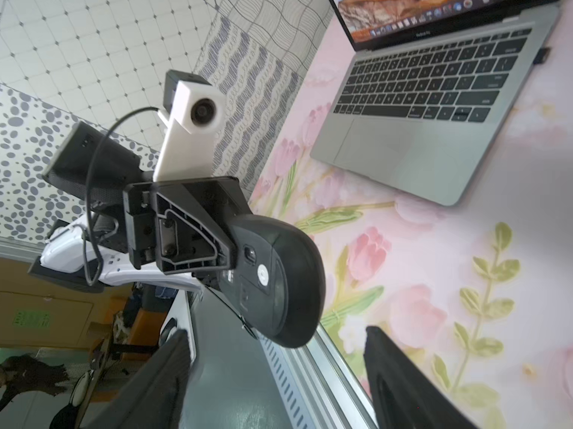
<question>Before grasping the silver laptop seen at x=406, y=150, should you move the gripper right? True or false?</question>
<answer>True.</answer>
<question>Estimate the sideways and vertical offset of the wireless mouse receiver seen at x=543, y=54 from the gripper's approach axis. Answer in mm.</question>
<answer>To center the wireless mouse receiver seen at x=543, y=54 on the tool axis, the gripper moves 267 mm to the right and 95 mm up.</answer>
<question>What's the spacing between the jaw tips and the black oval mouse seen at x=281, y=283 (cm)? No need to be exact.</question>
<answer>The black oval mouse seen at x=281, y=283 sits 3 cm from the gripper's fingertips.</answer>
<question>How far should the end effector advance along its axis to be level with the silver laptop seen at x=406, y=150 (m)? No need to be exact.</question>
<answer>In the pointing direction, the distance still to close between the jaws and the silver laptop seen at x=406, y=150 is 0.28 m.</answer>
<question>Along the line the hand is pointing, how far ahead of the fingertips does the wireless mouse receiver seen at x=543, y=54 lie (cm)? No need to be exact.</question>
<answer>The axial distance from the jaws to the wireless mouse receiver seen at x=543, y=54 is 23 cm.</answer>
